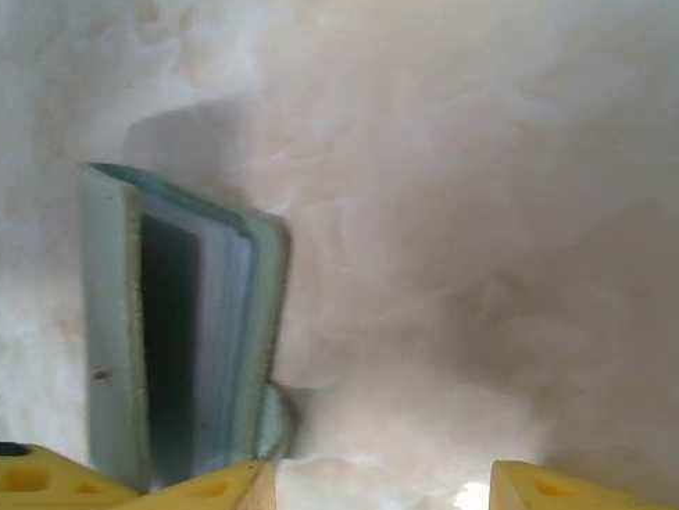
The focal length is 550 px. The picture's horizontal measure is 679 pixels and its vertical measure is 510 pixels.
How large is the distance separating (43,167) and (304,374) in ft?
0.578

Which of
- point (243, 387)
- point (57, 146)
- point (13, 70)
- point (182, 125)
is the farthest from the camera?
point (13, 70)

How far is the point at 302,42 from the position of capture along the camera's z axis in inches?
5.08

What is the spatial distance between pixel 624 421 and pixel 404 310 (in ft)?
0.153

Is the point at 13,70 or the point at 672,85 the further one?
the point at 13,70

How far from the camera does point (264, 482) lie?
8.7 centimetres

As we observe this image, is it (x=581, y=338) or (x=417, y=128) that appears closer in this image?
(x=581, y=338)

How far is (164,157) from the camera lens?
17.6 centimetres

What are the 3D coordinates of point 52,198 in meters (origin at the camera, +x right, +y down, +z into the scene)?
(-0.123, -0.024, 0.243)

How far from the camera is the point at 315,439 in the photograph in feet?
0.446

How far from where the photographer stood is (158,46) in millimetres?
173

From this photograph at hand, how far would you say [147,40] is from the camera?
0.177 meters

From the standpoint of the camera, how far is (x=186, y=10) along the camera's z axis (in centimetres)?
16.1

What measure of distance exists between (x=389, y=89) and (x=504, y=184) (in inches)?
1.29

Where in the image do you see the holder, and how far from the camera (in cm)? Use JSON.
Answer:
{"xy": [171, 318], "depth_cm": 15.7}

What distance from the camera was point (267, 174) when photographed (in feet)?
0.463

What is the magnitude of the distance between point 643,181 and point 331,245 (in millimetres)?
68

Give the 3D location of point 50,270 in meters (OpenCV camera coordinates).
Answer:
(-0.129, 0.007, 0.252)
